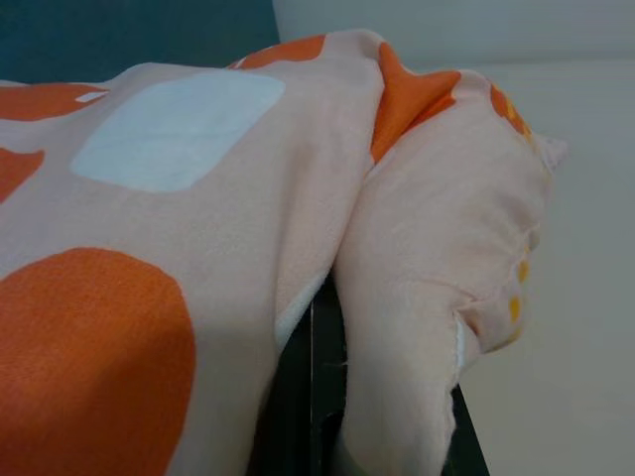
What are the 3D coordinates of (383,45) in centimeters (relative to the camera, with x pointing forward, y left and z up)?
(14.3, -2.3, 6.7)

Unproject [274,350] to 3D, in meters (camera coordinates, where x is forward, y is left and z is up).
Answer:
(0.069, 0.007, -0.020)

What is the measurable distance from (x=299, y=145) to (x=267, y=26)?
89.2cm

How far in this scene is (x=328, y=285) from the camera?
79mm

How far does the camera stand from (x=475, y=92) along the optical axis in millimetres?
135

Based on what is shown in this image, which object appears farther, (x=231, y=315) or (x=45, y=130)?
(x=45, y=130)

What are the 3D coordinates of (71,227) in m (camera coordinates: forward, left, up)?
(0.068, 0.041, 0.001)

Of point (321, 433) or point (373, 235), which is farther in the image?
point (373, 235)

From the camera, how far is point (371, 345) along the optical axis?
0.214 feet

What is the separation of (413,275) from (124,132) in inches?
2.63

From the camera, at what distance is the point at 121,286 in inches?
2.45

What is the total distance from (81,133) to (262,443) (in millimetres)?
76

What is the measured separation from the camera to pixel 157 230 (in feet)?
0.22

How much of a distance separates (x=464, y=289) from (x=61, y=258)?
68 millimetres

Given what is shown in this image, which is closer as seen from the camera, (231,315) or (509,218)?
(231,315)

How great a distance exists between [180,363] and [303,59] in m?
0.12

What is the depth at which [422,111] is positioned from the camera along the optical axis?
0.13 meters

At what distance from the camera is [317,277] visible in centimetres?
7.9

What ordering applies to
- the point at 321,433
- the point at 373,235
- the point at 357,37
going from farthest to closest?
1. the point at 357,37
2. the point at 373,235
3. the point at 321,433

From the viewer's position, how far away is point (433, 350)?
6.1 centimetres

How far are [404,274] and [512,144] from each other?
0.07m

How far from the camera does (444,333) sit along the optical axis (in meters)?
0.06

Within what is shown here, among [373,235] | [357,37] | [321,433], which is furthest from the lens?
[357,37]
